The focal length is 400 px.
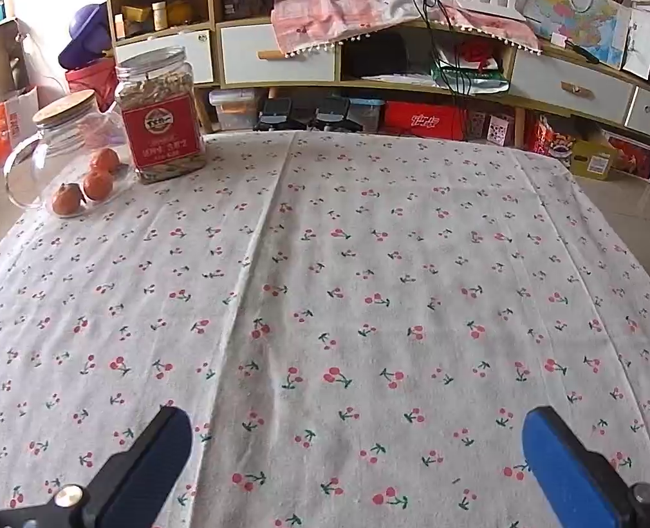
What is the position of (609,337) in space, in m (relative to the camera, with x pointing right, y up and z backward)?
(0.231, -0.055, -0.259)

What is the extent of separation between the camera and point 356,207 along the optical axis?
0.39m

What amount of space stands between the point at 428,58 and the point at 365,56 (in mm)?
219

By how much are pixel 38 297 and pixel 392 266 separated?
0.33 metres

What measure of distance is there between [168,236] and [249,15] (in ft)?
3.57

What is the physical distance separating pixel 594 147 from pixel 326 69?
92.5 cm

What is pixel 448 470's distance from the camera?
0.20m

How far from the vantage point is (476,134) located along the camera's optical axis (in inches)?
51.04

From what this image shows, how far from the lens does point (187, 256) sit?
0.34 m

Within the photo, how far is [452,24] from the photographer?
0.98 m

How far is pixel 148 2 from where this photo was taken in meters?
1.14

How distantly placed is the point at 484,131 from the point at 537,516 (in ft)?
4.46

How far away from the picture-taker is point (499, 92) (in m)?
1.07

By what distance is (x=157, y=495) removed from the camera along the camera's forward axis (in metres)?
0.08

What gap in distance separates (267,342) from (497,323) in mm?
171

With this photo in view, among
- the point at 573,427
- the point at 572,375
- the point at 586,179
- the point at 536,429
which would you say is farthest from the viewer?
the point at 586,179

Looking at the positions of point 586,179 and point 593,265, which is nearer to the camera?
point 593,265

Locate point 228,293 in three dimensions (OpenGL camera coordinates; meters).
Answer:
(-0.074, -0.022, -0.299)

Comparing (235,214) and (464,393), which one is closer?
(464,393)

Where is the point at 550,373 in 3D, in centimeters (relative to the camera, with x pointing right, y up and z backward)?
(15.9, -7.5, -23.9)

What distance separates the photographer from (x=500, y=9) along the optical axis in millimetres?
1045

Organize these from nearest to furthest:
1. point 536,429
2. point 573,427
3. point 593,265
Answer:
point 536,429
point 573,427
point 593,265

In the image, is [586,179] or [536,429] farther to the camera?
[586,179]
